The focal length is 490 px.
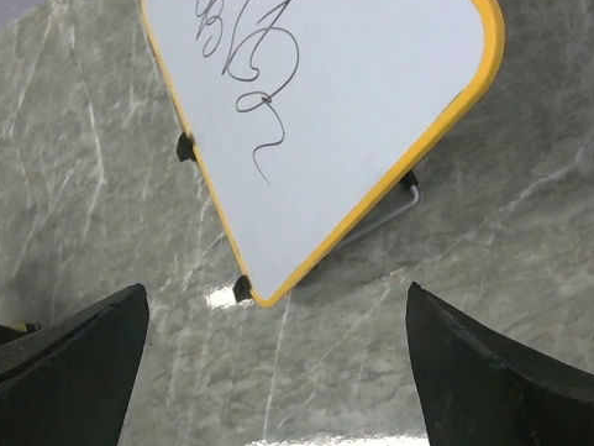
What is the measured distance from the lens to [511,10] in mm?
365

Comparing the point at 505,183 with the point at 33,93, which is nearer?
the point at 505,183

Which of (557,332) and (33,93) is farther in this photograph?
(33,93)

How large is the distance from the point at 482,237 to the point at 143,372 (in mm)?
339

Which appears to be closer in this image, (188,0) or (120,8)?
(188,0)

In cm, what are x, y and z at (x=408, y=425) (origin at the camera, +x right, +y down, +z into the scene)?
(8.3, 15.2, 35.9)

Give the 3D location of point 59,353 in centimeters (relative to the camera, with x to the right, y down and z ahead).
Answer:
(-4.7, 2.6, 9.3)

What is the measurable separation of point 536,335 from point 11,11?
707mm

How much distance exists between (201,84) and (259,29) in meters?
0.107

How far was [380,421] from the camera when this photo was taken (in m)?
0.368

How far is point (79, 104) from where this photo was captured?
22.05 inches

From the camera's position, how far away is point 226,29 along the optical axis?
35.3cm

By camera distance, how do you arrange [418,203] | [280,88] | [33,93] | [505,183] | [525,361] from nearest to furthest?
[525,361] < [280,88] < [505,183] < [418,203] < [33,93]

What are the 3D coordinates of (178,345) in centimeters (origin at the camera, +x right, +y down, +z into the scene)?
(-11.3, 11.7, 45.8)

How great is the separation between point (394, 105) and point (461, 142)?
162 millimetres

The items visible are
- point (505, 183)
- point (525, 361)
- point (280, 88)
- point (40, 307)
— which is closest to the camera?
point (525, 361)

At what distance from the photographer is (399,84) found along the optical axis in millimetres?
223

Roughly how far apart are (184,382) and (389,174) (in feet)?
1.027

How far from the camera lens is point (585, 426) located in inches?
2.22

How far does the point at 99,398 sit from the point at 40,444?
0.025 metres

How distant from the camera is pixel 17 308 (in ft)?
1.855

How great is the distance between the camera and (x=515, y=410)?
7.4 cm

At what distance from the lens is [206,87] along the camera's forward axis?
39.8 centimetres
